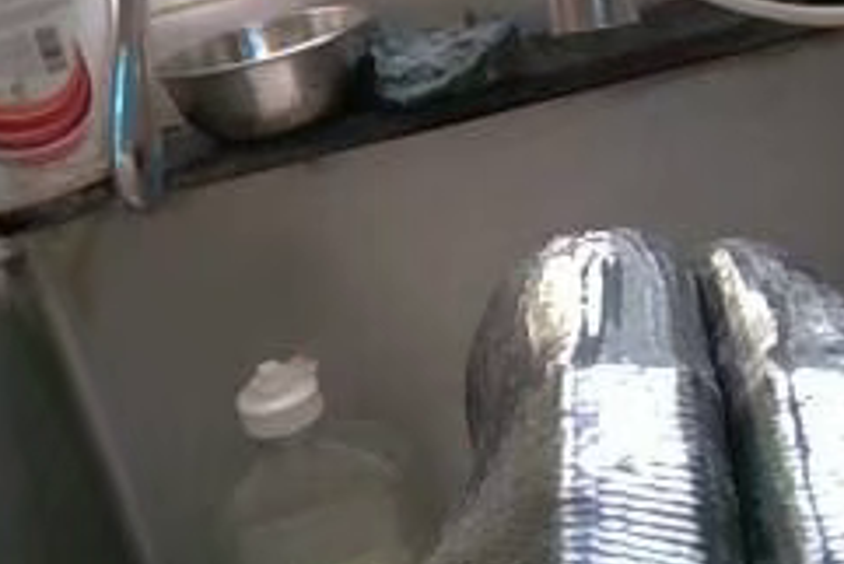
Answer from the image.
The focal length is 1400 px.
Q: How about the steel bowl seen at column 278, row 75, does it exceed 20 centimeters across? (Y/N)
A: N
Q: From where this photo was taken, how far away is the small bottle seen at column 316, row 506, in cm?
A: 49.4 centimeters
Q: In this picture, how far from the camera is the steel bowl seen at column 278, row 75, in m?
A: 0.520 meters
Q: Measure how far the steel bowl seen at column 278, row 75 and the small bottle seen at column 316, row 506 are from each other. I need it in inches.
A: 6.3 inches
